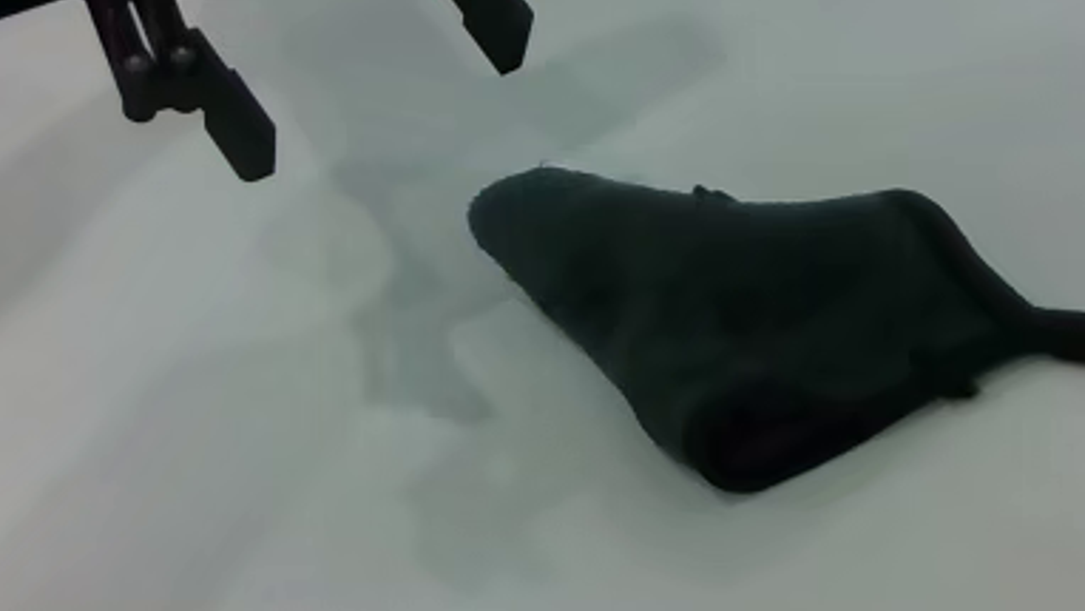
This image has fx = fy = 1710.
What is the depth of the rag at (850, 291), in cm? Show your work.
Real size ≈ 6.3 cm
Edges: (840, 457), (857, 196)
Size in the image = sqrt((857 - 840)^2 + (457 - 196)^2) = 262 px
Depth = focal length * real size / size in the image = 1710 * 6.3 / 262 = 41.1 cm
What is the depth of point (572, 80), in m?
0.553
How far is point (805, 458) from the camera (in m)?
0.384
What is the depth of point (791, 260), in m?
0.398
